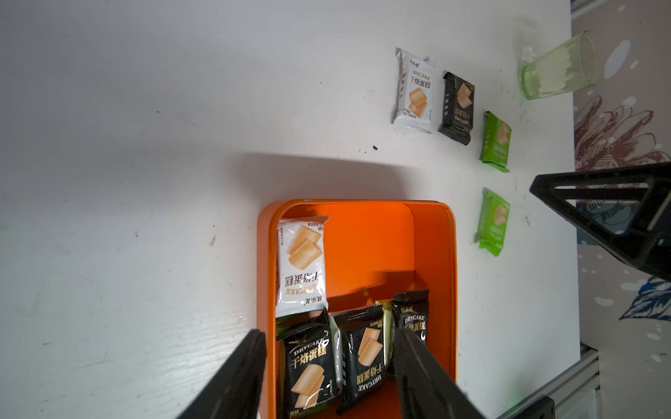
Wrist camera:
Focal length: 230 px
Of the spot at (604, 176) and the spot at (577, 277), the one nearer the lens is the spot at (604, 176).
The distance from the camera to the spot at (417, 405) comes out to 7.7 centimeters.
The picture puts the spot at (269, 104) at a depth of 21.6 centimeters.
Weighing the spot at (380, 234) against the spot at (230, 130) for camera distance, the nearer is the spot at (230, 130).
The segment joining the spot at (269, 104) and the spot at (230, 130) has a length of 4.3 centimeters.
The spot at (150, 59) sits 17.8 centimeters from the camera.
